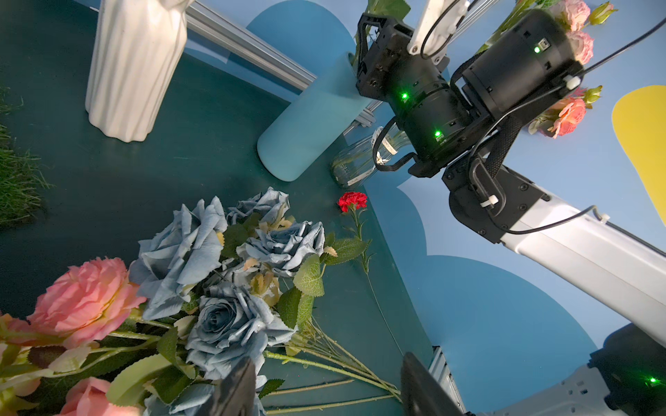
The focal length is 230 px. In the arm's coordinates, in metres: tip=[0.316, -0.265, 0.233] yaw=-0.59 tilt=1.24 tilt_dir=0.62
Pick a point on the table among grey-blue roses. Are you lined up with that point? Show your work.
Table among grey-blue roses: at (235, 187)
Spot straight below the gripper: (191, 378)
Error right in the image ≈ 0.009 m
Error up in the image ≈ 0.233 m
Image right, in the arm's axes = (cos(yaw), sin(yaw)) = (cos(-0.59), sin(-0.59)) = (0.831, -0.556)
Image up, in the arm's axes = (-sin(yaw), cos(yaw)) = (0.556, 0.831)
Move = error right × image right + error up × image up = 0.009 × (0.831, -0.556) + 0.233 × (0.556, 0.831) = (0.137, 0.189) m
Target = tip + move = (0.316, -0.265) + (0.137, 0.189) = (0.453, -0.076) m
Length of the move = √(0.137² + 0.189²) = 0.233 m
Lined up (within 0.02 m)? 0.233 ≥ 0.02, so no
